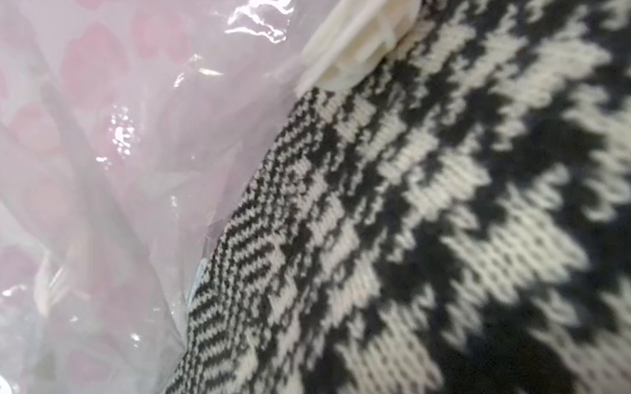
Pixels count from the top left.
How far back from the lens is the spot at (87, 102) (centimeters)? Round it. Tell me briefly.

That's 43 cm.

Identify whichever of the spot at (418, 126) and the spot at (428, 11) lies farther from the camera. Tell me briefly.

The spot at (428, 11) is farther.

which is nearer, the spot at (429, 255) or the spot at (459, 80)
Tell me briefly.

That would be the spot at (429, 255).

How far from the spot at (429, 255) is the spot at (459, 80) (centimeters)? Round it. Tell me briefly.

It's about 5 cm.

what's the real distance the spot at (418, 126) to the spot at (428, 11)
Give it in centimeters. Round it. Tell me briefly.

Somewhere around 5 cm.

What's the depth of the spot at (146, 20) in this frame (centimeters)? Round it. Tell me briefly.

43 cm or so.

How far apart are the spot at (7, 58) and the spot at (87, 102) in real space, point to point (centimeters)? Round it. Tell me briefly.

Best guess: 9 cm.

